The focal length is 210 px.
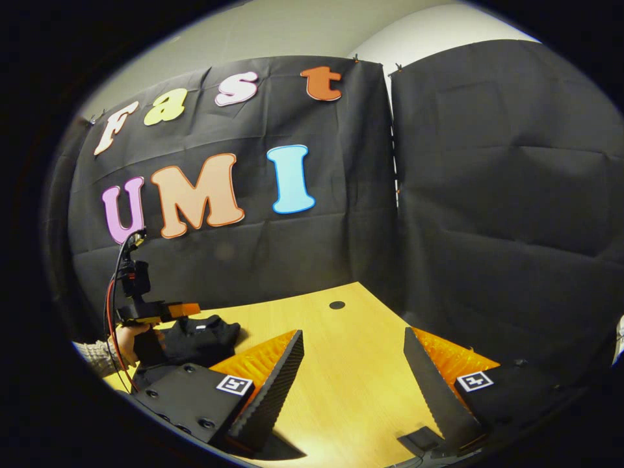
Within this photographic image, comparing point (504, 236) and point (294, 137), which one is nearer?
point (504, 236)

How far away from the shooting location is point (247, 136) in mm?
734

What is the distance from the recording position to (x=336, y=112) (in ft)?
2.619

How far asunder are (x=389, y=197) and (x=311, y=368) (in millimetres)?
792

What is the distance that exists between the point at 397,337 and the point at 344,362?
14.4cm

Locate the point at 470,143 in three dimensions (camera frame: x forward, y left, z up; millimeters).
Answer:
(515, -508, 371)

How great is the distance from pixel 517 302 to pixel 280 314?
0.785 meters

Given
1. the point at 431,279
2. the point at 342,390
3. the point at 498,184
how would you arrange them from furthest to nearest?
the point at 431,279, the point at 498,184, the point at 342,390

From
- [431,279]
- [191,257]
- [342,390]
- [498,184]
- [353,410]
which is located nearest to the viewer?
[353,410]

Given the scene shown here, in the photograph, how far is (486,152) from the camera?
470mm

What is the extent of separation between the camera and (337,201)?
2.682 ft

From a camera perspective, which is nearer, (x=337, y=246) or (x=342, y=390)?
(x=342, y=390)

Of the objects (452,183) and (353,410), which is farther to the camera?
(452,183)

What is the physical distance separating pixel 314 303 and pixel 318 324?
13.7cm

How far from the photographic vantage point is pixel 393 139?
86.7cm

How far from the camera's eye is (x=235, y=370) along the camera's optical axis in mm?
82

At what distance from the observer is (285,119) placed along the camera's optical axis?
759 mm

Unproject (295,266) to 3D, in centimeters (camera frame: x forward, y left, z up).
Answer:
(80.2, 6.4, -13.5)

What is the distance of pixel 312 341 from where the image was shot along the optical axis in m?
0.453

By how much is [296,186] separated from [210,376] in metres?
0.773

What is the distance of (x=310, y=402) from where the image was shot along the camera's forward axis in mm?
252

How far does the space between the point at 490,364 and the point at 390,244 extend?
88.0 cm

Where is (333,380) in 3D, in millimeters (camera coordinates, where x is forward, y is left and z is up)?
(306, -27, -304)
